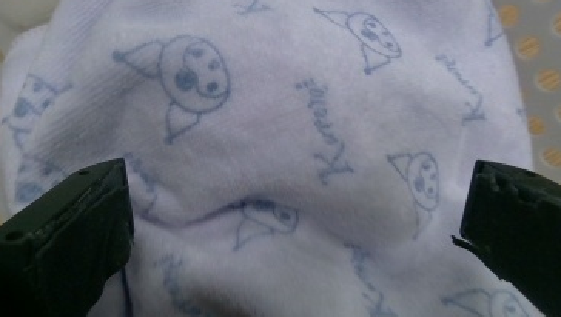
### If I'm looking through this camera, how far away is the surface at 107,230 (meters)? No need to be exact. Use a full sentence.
The distance between the lens and the surface at 107,230 is 0.07 metres.

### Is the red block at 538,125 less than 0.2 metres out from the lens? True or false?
I can't spot any red block.

